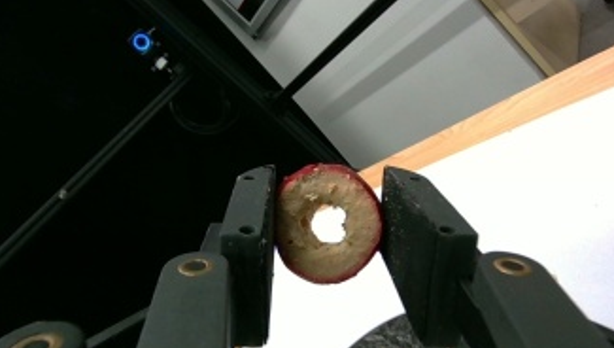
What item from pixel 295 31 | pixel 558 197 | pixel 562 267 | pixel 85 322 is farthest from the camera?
pixel 295 31

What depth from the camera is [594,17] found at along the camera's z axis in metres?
1.643

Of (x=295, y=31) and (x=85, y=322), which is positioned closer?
(x=85, y=322)

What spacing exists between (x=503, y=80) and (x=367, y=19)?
618 mm

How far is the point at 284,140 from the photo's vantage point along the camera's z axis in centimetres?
160.8

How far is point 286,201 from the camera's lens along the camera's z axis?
11.2 cm

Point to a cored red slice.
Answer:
(329, 224)

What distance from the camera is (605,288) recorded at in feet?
0.681

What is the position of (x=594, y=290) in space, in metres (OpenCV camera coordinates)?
(0.146, 0.059, 0.212)

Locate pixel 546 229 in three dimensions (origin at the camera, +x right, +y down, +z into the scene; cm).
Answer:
(15.1, 3.5, 26.2)

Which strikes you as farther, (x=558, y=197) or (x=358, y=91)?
(x=358, y=91)

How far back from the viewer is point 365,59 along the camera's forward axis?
1631 mm

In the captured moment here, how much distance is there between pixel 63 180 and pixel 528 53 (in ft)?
5.131

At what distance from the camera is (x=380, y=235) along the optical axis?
0.357 ft

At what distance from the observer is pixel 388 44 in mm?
1552

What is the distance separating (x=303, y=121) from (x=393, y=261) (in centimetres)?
154.1

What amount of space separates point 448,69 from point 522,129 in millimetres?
1259

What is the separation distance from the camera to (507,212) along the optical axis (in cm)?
30.2
